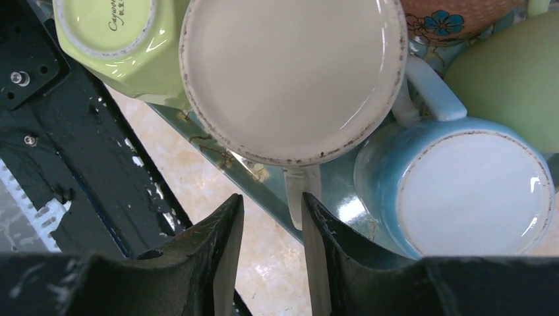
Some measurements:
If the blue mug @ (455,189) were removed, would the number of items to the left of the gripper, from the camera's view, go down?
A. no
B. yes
A. no

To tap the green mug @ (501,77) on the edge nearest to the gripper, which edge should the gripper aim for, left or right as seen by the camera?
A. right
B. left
B. left

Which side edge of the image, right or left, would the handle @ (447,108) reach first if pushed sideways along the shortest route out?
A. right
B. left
A. right

